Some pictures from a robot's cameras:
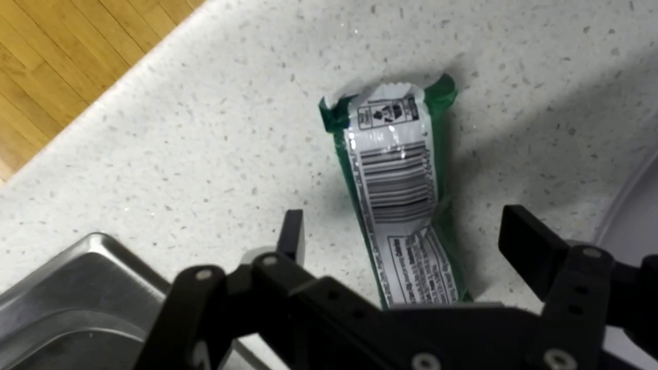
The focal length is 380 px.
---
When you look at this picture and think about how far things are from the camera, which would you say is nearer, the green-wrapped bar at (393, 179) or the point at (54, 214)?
The green-wrapped bar at (393, 179) is nearer the lens.
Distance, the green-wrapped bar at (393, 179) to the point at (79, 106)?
Close to 1193 mm.
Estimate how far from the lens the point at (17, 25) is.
Roughly 971 mm from the viewpoint.
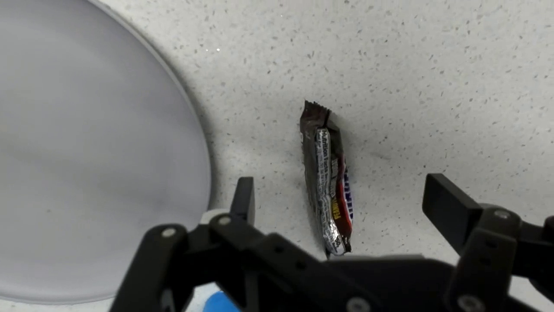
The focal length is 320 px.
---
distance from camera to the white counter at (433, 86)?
Its depth is about 233 mm.
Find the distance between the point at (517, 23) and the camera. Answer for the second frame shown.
About 217 mm from the camera.
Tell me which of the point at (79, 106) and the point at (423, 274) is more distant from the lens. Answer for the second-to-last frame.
Looks like the point at (79, 106).
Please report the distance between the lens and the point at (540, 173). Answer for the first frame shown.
Looks like 171 mm.
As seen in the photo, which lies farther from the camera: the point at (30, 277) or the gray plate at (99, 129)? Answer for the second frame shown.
The point at (30, 277).
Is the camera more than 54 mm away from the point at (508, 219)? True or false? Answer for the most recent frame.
True
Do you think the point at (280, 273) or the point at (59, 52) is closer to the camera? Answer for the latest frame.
That would be the point at (280, 273).
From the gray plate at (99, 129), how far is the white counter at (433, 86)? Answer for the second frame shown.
About 244 mm apart.
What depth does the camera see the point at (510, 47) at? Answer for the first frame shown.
Depth: 149 mm.
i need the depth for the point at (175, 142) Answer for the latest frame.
Somewhere near 232 mm.
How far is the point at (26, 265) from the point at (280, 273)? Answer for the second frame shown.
Looks like 293 mm.
